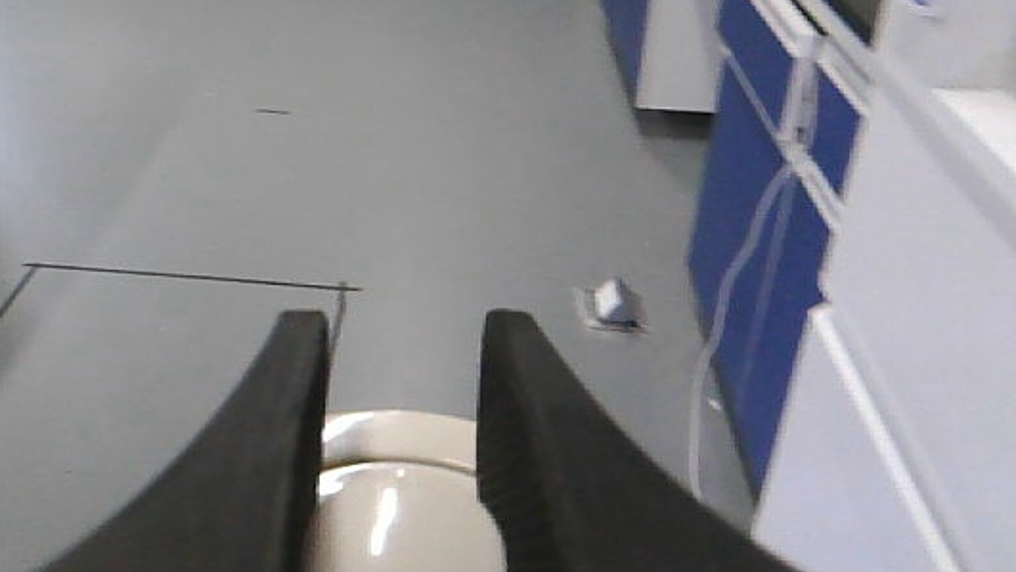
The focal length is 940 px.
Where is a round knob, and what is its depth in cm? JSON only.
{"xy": [406, 559], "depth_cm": 7.9}
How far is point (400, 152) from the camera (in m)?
2.22
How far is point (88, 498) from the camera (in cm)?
130.5
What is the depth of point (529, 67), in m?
2.68
